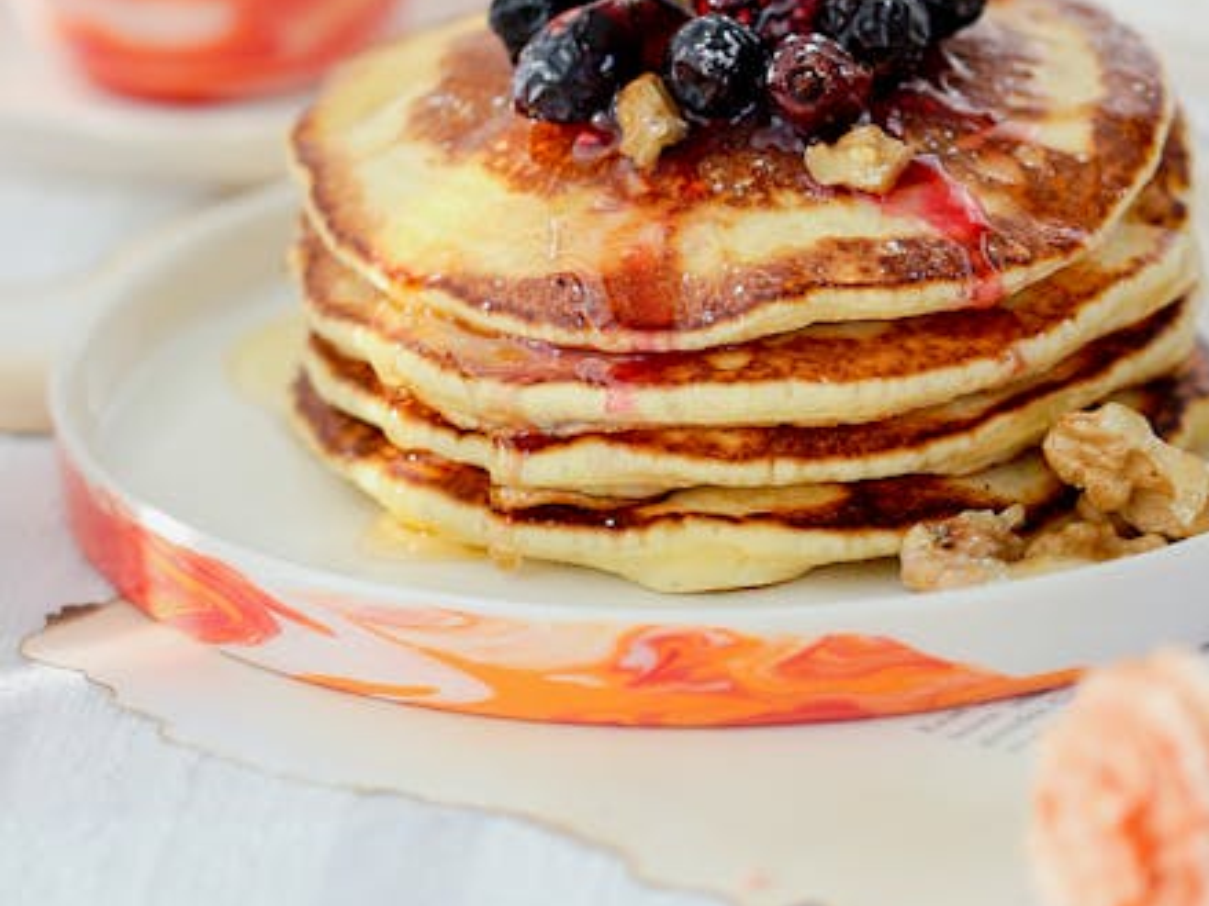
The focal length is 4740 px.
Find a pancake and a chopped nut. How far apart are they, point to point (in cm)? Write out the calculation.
Pancake: at (722, 516), depth ≈ 58.1 cm
Chopped nut: at (1130, 469), depth ≈ 58.8 cm
Offset across the image ≈ 5.1 cm
Depth offset = 58.8 - 58.1 = 0.7 cm
Total distance = √(offset across the image² + depth offset²) = √(5.1² + 0.7²) = 5.1 cm
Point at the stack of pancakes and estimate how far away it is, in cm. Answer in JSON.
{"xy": [742, 301], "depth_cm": 57.1}
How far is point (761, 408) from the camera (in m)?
0.575
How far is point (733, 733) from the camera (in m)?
0.569
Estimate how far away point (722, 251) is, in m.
0.578
